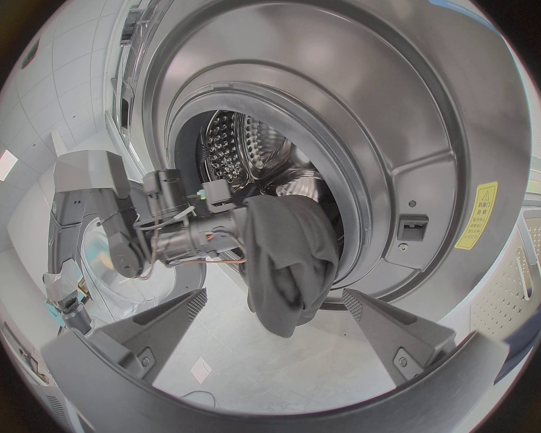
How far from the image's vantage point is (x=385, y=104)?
0.05 meters

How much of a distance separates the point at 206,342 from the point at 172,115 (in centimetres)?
76.7

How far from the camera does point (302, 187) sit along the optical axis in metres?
0.47

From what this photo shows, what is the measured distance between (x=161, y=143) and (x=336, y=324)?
1.697 feet

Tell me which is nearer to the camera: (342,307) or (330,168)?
(330,168)

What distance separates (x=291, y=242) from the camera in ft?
0.43

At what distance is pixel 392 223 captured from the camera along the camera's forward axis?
9.0cm

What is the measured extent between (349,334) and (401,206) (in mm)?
426

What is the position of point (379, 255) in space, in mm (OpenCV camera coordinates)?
(100, 37, 113)

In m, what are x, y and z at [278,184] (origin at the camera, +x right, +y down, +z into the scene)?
(0.028, -0.109, 0.513)

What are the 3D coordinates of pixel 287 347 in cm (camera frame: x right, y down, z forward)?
(5.4, 44.4, 38.4)

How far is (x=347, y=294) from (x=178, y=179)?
0.714 ft

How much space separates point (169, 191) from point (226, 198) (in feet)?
0.24

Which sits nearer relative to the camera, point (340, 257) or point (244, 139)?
point (340, 257)

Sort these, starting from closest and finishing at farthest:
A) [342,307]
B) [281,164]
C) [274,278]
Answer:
[274,278] → [342,307] → [281,164]

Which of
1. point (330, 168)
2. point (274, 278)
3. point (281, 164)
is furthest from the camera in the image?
point (281, 164)

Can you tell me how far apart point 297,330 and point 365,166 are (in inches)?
21.79

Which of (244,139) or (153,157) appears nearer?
(153,157)

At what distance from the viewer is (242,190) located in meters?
0.52

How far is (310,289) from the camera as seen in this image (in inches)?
5.09

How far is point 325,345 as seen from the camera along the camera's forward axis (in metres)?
0.35

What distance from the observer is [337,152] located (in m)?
0.08

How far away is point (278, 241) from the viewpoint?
0.420ft
